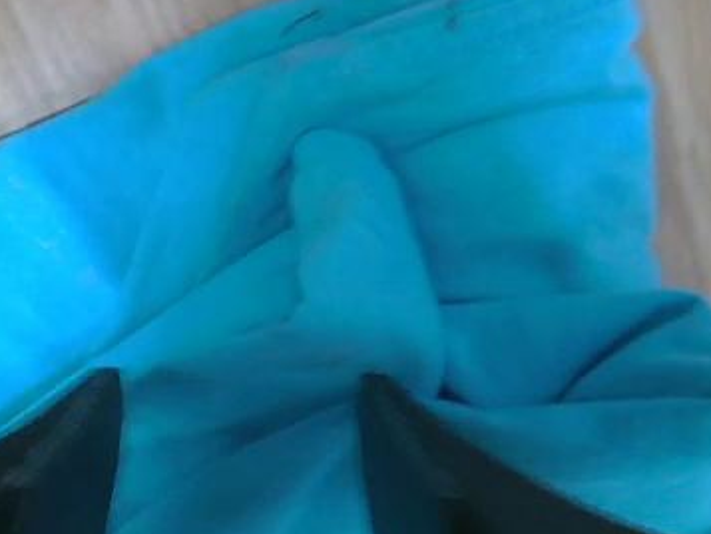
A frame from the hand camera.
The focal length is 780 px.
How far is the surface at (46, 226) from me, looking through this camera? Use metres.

0.167

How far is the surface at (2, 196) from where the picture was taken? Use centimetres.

16.3

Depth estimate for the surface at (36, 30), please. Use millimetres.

161

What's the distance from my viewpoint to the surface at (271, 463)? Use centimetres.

14.8

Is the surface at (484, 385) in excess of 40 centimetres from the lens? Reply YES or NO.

NO

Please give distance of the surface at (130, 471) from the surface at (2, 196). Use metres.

0.066

